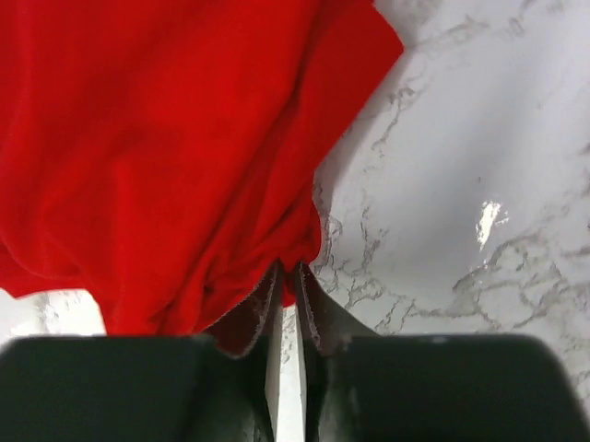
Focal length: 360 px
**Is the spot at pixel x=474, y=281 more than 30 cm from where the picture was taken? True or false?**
false

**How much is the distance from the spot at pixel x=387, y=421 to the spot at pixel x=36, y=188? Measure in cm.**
17 cm

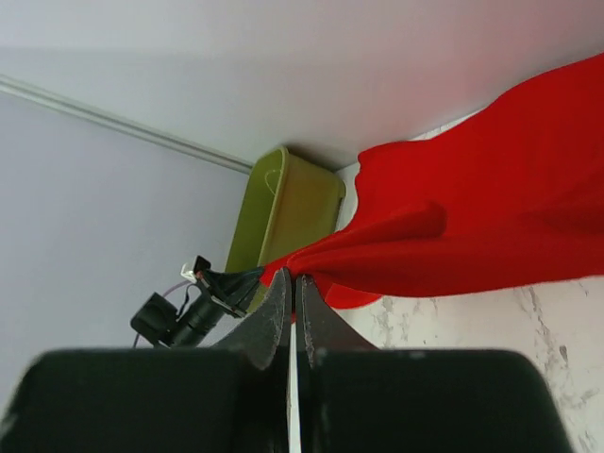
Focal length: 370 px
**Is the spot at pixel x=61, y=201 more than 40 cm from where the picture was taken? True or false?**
true

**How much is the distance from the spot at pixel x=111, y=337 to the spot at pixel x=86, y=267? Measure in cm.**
17 cm

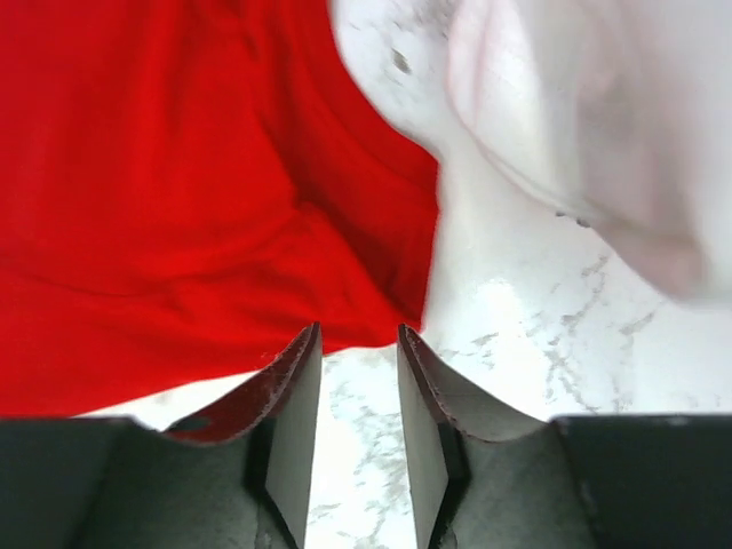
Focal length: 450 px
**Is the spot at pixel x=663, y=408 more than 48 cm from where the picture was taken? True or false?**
false

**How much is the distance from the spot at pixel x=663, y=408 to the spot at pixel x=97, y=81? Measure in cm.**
34 cm

